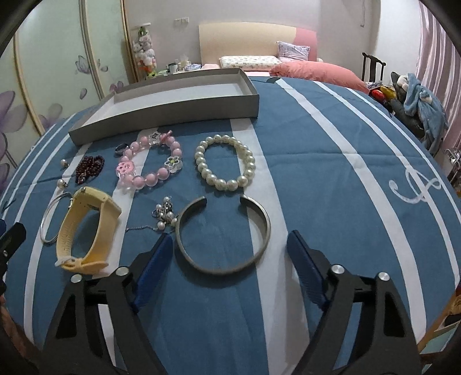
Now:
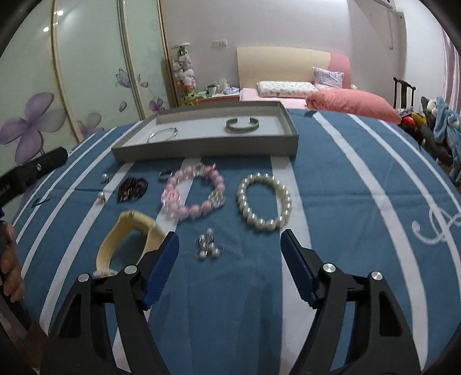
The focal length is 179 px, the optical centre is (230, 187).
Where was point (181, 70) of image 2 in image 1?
[141, 51]
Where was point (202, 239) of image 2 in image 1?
[159, 209]
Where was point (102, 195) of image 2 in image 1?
[62, 181]
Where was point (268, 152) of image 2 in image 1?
[228, 115]
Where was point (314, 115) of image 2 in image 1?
[277, 82]
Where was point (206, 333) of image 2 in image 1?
[175, 315]
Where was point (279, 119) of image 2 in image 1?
[239, 84]
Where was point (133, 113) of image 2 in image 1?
[93, 99]
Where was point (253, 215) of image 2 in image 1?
[212, 176]
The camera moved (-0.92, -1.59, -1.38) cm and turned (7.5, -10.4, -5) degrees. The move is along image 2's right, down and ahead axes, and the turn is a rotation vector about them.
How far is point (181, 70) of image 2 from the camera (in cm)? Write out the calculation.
Same point in image 1: (141, 51)
Lens distortion: too large to triangulate
Depth ≈ 172.8 cm
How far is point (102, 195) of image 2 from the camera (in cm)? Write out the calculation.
Same point in image 1: (62, 181)
Lens distortion: too large to triangulate
Depth ≈ 21.5 cm
